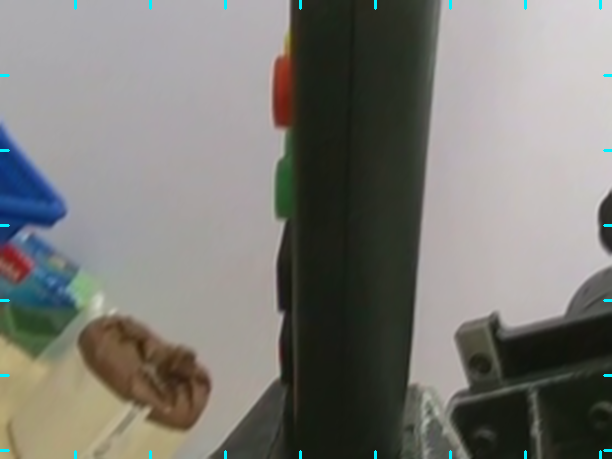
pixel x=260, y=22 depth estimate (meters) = 0.831
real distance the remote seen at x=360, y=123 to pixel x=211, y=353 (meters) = 0.788
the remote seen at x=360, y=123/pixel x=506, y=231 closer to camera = remote seen at x=360, y=123
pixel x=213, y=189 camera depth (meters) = 0.848
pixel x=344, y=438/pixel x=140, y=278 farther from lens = pixel x=140, y=278
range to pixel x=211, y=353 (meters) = 0.854
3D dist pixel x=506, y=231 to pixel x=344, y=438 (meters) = 0.704
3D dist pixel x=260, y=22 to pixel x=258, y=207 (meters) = 0.173
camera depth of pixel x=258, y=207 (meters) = 0.838
